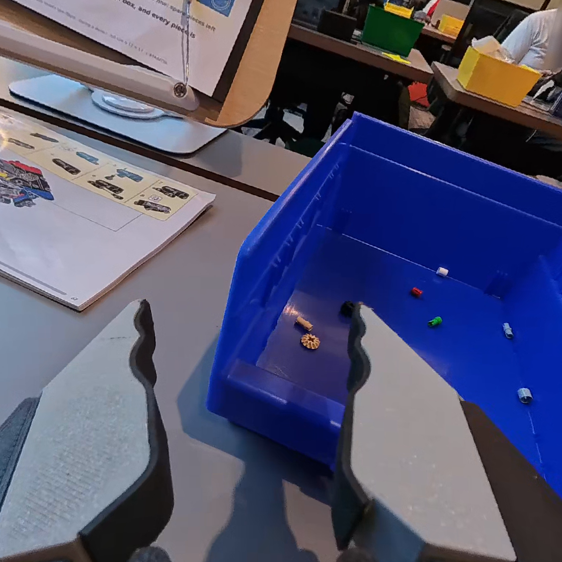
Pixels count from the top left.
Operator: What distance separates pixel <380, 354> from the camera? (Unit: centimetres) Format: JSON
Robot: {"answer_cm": 10.7}
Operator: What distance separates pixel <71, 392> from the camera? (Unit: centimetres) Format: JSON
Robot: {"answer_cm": 8.5}
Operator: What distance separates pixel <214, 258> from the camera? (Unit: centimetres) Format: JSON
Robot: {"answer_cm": 32.1}
